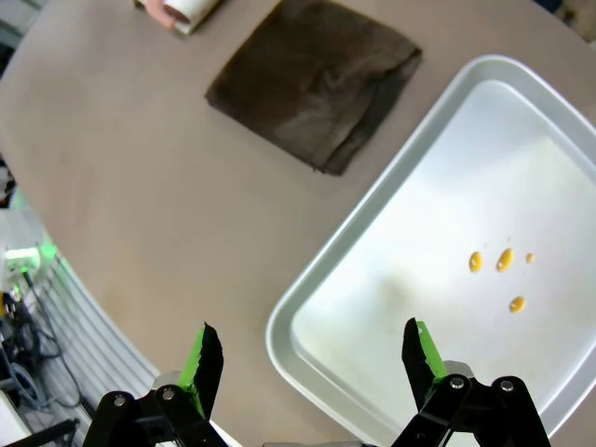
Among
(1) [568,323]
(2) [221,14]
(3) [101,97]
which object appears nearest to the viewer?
(1) [568,323]

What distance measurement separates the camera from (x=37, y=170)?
40.6cm

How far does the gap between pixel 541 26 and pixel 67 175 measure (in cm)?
61.5

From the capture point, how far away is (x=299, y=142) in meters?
0.295

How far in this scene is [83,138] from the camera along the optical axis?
1.249 ft

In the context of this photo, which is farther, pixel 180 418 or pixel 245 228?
pixel 245 228

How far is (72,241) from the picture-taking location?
1.237 ft

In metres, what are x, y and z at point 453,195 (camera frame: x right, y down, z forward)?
(0.136, -0.032, 0.274)

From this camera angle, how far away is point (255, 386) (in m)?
0.311

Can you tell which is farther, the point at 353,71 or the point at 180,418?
the point at 353,71

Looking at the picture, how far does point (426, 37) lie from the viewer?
0.284 metres

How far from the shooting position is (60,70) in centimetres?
40.9

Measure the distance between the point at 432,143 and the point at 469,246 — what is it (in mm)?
95

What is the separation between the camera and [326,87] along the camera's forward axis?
0.291 meters

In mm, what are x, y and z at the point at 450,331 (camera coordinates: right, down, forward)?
(134, 88, 270)

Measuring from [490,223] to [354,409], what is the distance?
0.670ft

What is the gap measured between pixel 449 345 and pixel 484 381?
55 mm

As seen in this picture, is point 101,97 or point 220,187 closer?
point 220,187

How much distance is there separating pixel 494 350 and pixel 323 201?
210mm

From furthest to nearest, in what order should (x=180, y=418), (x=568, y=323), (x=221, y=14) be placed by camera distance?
(x=221, y=14) → (x=568, y=323) → (x=180, y=418)

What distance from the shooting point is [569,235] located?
0.806ft

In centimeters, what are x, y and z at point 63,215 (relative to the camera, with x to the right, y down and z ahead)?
(-31.7, -2.3, 38.3)

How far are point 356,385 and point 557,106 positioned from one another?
12.74 inches
